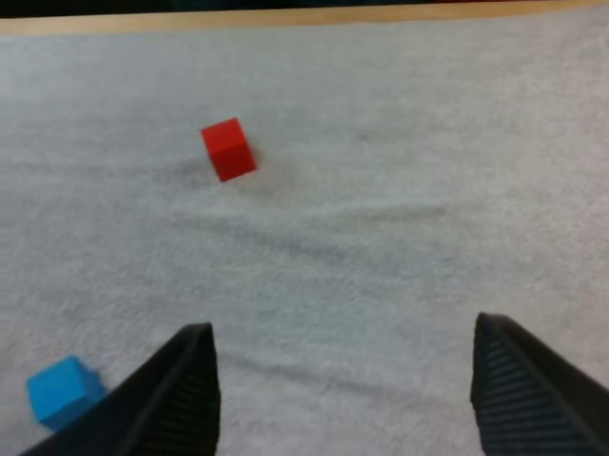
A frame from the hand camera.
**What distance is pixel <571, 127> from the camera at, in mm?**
roughly 530 millimeters

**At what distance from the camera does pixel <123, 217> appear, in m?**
roughly 0.569 meters

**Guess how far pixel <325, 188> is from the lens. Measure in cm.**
roughly 54.1 centimeters

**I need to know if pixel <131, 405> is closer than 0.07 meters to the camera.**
no

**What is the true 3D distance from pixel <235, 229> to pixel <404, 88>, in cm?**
roughly 23.8 centimeters

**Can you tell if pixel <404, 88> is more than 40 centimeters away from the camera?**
yes

